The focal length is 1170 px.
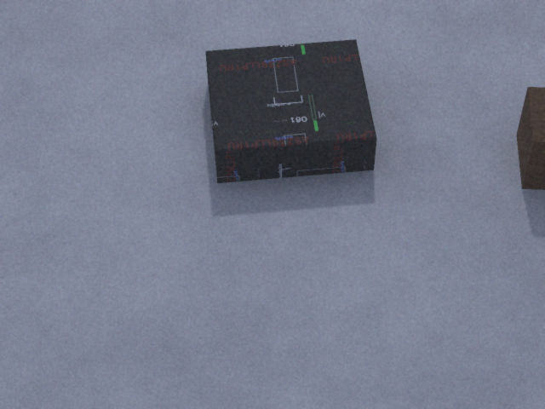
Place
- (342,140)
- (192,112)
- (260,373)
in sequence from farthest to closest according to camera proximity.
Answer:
(192,112) → (342,140) → (260,373)

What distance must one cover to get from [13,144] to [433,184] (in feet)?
0.76

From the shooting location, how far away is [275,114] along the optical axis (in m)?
0.62

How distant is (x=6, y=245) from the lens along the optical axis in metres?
0.61

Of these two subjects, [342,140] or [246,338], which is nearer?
[246,338]

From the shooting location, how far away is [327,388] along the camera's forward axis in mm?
554

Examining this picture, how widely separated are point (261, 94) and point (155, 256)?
107 millimetres

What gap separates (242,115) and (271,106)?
1.7 centimetres

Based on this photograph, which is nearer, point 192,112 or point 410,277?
point 410,277

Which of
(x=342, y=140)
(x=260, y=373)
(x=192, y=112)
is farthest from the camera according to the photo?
(x=192, y=112)

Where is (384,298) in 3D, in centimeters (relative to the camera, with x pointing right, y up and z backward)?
(5.6, -4.7, -58.5)

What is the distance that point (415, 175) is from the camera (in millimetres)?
634

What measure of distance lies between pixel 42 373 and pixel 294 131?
0.589 feet

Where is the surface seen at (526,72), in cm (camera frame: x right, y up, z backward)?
(14.8, 7.6, -68.1)

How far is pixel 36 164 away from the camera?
2.103ft

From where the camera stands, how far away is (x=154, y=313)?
581mm

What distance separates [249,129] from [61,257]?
0.12 m

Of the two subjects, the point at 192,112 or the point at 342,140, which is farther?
the point at 192,112

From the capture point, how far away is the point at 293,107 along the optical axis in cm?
62.8

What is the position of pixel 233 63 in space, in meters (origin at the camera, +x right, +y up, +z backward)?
(-0.021, 0.078, -0.649)

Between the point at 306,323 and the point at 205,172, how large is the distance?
110mm

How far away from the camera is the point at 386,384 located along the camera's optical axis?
0.56 meters

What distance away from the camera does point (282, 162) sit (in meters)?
0.62
